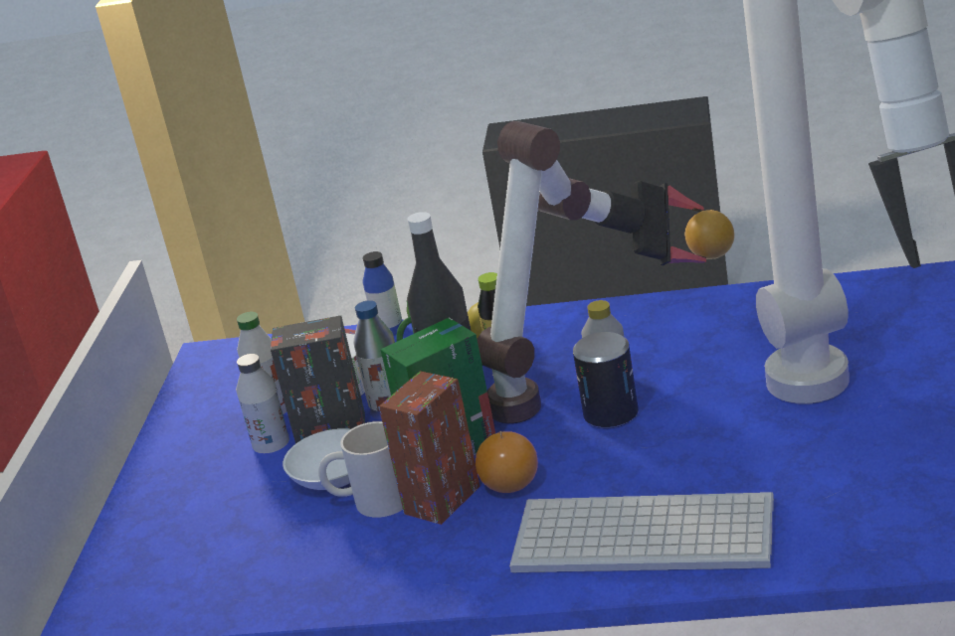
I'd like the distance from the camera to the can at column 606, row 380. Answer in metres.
Approximately 2.1 m
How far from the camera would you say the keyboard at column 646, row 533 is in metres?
Approximately 1.9 m
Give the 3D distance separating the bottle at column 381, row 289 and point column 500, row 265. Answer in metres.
Approximately 0.3 m
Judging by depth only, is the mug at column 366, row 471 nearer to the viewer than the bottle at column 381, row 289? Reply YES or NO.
YES
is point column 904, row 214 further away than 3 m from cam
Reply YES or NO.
NO
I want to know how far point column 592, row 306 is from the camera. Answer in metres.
Approximately 2.2 m
